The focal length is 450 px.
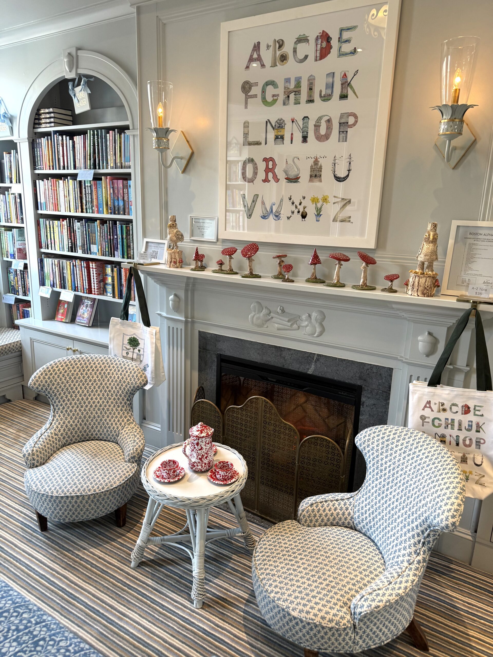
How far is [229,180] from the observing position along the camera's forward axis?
7.84 ft

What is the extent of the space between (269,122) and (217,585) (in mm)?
2194

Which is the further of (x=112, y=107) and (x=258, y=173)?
(x=112, y=107)

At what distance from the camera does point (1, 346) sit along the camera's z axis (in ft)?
12.0

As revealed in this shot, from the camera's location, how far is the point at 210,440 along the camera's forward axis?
1999 mm

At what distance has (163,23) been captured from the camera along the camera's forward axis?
2.44m

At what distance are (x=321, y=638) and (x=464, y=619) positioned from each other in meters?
0.83

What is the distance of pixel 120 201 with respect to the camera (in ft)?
10.3

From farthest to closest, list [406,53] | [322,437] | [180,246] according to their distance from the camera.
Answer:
1. [180,246]
2. [322,437]
3. [406,53]

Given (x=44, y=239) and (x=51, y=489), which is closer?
(x=51, y=489)

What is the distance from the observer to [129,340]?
2727 mm

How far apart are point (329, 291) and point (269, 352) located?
62 cm

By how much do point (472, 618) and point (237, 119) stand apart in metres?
2.56

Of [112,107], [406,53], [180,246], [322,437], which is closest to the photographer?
[406,53]

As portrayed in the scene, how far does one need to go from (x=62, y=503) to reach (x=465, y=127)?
7.99ft

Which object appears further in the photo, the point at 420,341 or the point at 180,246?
the point at 180,246

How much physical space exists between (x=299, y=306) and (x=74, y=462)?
142 centimetres

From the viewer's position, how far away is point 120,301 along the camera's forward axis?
132 inches

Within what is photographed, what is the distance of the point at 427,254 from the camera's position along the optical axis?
183 centimetres

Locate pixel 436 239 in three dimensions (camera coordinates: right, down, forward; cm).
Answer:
(77, -36, 182)

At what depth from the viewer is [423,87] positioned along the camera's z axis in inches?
73.2

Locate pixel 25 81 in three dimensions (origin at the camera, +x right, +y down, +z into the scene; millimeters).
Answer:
(-1637, -1826, 3307)

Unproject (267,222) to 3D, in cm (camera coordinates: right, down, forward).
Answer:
(11, -55, 231)
